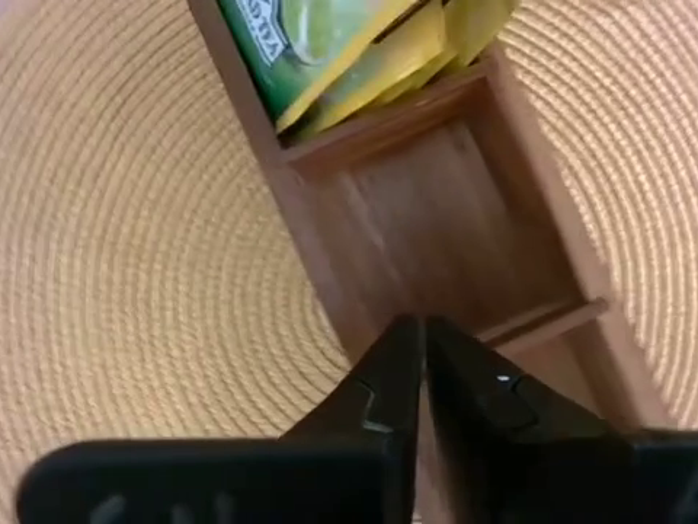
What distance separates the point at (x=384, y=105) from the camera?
5.2 inches.
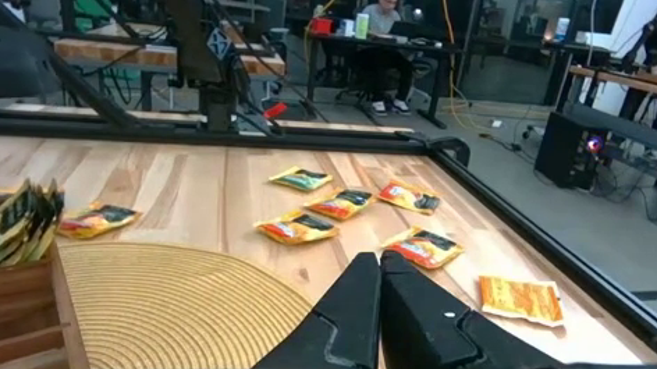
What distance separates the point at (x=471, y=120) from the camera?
191.5 inches.
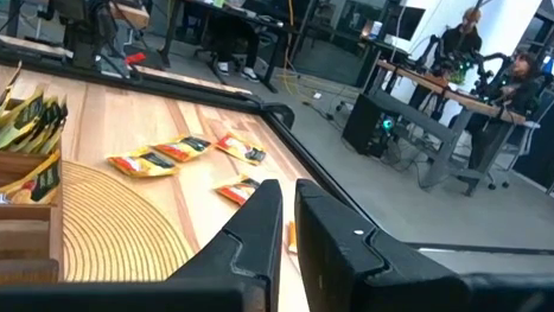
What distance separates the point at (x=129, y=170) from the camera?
17.6 inches.
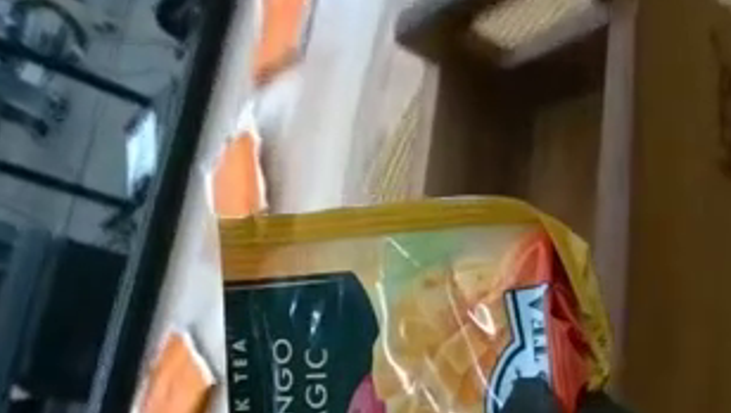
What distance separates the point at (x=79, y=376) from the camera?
103.7 inches.
